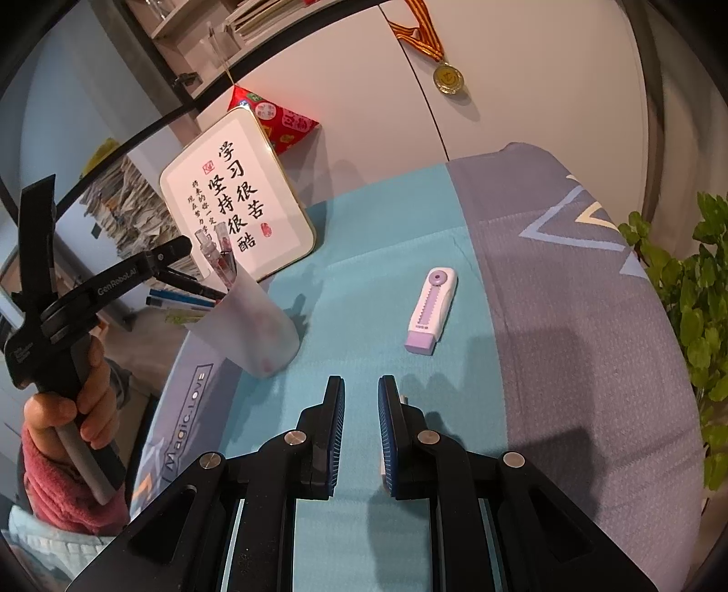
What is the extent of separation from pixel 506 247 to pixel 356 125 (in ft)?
1.496

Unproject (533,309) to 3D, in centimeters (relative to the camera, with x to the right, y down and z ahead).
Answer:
(12.9, -0.1, 18.3)

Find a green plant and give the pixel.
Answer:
[696, 292]

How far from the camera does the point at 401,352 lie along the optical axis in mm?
215

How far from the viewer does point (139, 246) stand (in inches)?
40.39

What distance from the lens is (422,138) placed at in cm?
50.1

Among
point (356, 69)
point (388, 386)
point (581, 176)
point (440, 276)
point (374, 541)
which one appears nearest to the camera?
point (388, 386)

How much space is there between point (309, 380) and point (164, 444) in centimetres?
23.5

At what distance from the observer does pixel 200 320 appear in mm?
195

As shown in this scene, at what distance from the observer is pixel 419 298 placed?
0.725 feet

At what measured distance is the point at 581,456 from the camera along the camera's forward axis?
10.8cm

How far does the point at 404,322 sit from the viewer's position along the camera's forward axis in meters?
0.231

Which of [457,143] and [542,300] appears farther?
[457,143]

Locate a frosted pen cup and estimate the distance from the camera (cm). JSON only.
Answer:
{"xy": [260, 328], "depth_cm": 22.9}

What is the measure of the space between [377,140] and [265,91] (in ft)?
0.909

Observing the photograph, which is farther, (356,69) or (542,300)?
(356,69)

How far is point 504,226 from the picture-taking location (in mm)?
245

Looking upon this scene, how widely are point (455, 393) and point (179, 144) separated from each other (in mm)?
776

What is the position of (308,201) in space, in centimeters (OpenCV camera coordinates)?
(-13.9, -28.4, 68.4)
